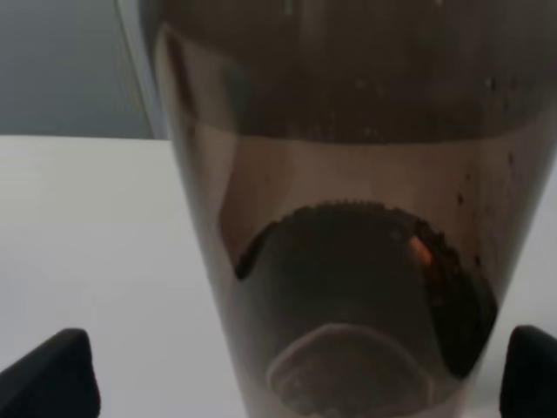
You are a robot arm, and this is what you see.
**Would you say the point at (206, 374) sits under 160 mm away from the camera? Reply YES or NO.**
NO

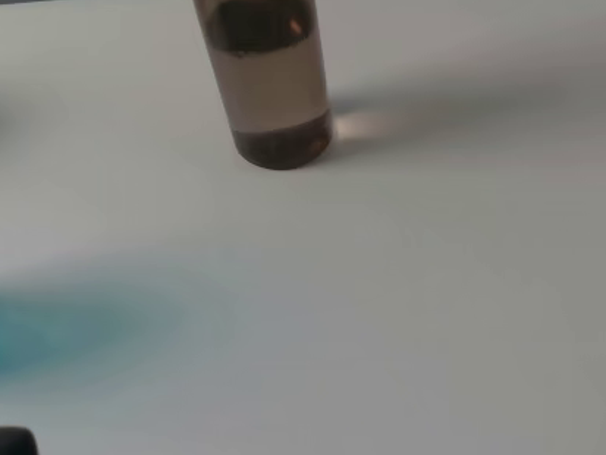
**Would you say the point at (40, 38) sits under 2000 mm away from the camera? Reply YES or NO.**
YES

